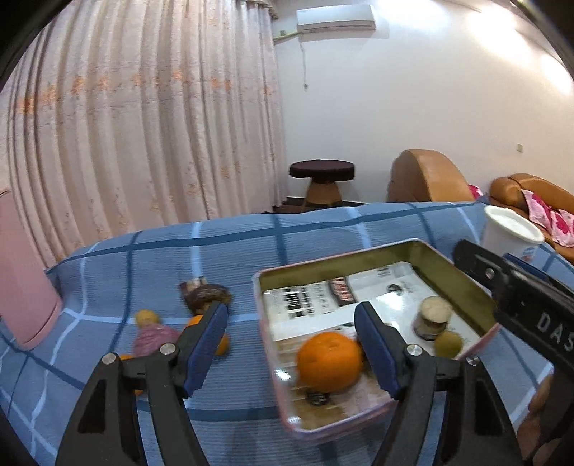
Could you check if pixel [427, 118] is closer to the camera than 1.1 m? No
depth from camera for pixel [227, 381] It's about 0.15 m away.
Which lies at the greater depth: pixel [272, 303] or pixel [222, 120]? That's pixel [222, 120].
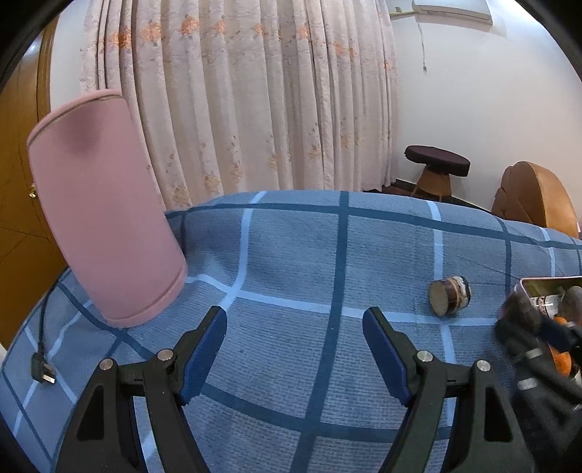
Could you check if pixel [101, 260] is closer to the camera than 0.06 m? No
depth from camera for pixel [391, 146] It's about 1.92 m away.
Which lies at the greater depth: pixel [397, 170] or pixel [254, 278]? That's pixel [397, 170].
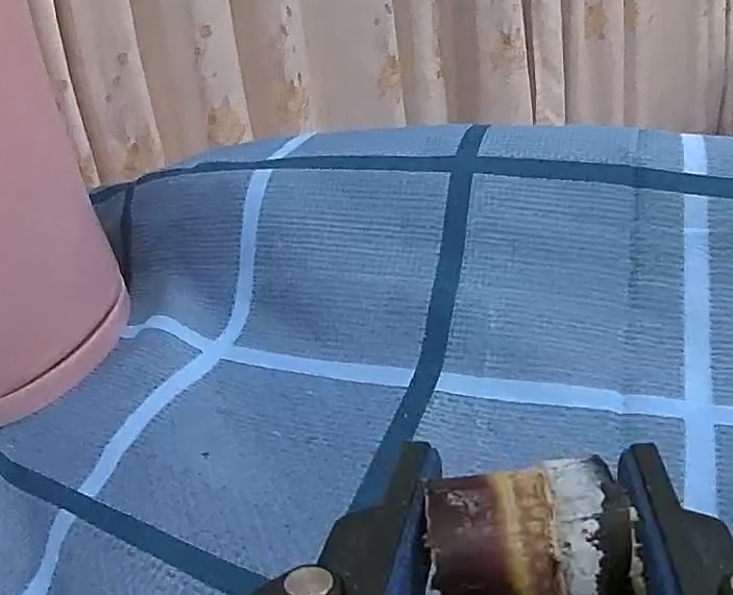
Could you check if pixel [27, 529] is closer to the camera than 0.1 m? No
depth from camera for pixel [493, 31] It's about 1.21 m away.
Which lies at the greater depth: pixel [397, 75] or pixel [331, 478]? That's pixel [397, 75].
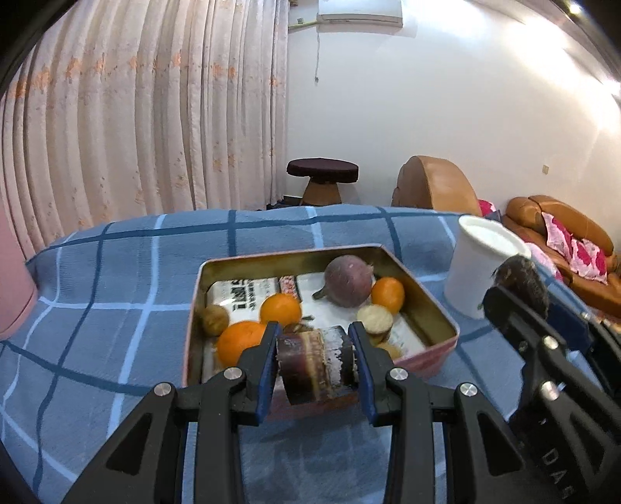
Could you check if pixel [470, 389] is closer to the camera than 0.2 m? Yes
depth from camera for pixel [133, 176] It's about 0.85 m away.
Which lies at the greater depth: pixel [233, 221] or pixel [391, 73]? That's pixel [391, 73].
